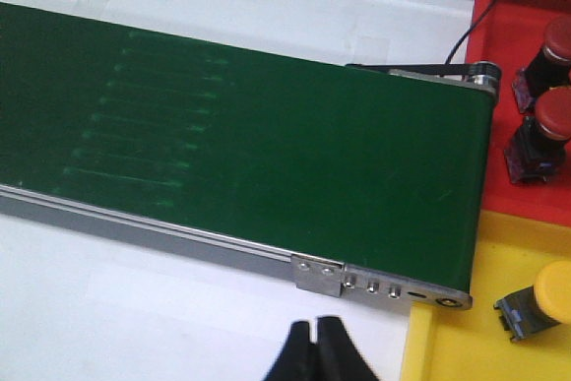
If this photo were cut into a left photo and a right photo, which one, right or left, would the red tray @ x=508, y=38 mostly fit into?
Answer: Right.
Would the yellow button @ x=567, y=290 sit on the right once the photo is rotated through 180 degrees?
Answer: No.
